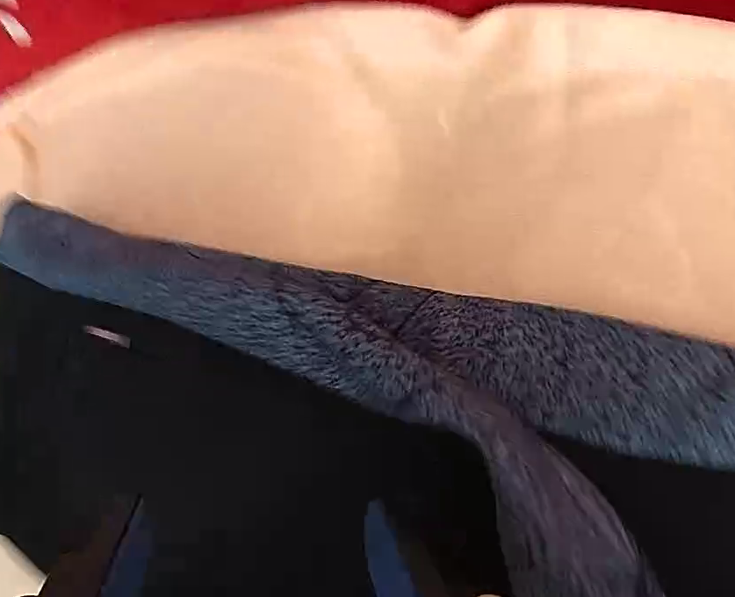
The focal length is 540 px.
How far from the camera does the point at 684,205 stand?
17.7 centimetres

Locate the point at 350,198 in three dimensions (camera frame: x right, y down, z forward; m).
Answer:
(-0.007, -0.046, 0.246)

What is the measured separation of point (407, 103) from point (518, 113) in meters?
0.055

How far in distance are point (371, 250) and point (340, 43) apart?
122mm

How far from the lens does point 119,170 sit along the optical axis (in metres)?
0.325

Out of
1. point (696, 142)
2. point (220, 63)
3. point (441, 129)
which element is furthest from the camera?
point (220, 63)

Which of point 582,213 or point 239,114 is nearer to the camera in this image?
point 582,213

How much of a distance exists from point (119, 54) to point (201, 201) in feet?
0.608

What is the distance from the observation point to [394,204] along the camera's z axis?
238 mm

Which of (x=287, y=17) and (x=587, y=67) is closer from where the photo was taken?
(x=587, y=67)

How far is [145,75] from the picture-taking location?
0.342m

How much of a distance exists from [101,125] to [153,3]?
0.108 meters

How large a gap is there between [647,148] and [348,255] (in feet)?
0.450

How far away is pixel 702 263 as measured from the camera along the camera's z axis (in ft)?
0.552

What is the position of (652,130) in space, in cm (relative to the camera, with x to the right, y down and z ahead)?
(11.7, -6.9, 18.9)

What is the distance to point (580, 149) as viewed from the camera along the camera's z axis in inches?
8.09

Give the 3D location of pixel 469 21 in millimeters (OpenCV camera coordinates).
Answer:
(55, -134, 237)

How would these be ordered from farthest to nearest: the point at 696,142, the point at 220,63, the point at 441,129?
the point at 220,63 > the point at 441,129 > the point at 696,142

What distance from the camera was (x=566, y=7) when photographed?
8.08 inches

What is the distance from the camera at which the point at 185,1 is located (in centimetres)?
28.5

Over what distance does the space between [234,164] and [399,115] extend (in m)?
0.092

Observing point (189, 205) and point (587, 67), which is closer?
point (587, 67)

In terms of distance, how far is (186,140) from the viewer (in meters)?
0.303
